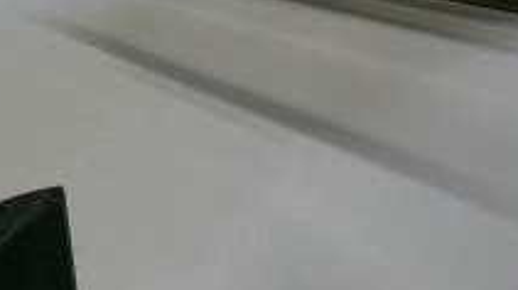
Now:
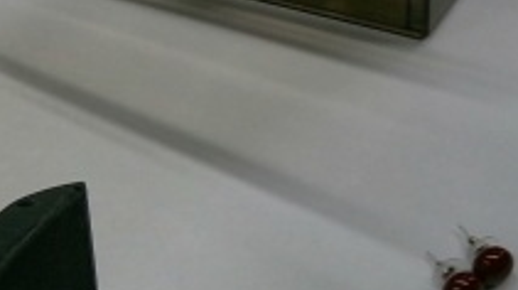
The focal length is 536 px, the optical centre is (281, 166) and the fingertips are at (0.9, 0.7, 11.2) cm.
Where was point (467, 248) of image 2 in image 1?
out of view
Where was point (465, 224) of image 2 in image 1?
out of view
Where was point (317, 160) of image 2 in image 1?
[427, 133]
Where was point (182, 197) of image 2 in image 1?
[285, 167]
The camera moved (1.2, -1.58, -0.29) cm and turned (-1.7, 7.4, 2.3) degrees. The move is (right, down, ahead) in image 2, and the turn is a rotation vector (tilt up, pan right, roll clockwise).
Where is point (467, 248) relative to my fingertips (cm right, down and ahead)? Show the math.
Same point in image 1: out of view, so can't triangulate
Estimated depth ≈ 15.6 cm
Right of the camera = (x − centre x) × depth / focal length = (467 − 281) × 15.6 / 536 = 5.4 cm
Down from the camera = (y − centre y) × depth / focal length = (248 − 166) × 15.6 / 536 = 2.4 cm
From the fingertips = (right, down, depth) − fingertips = (5.4, 2.4, 15.6) − (0.9, 0.7, 11.2) = (4.5, 1.7, 4.4) cm
If I closed now, would that point be between the fingertips? no
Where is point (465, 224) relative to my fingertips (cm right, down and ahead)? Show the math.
Same point in image 1: out of view, so can't triangulate
Estimated depth ≈ 16.1 cm
Right of the camera = (x − centre x) × depth / focal length = (465 − 281) × 16.1 / 536 = 5.5 cm
Down from the camera = (y − centre y) × depth / focal length = (224 − 166) × 16.1 / 536 = 1.7 cm
From the fingertips = (right, down, depth) − fingertips = (5.5, 1.7, 16.1) − (0.9, 0.7, 11.2) = (4.6, 1.0, 4.9) cm
If I closed now, would that point be between the fingertips? no
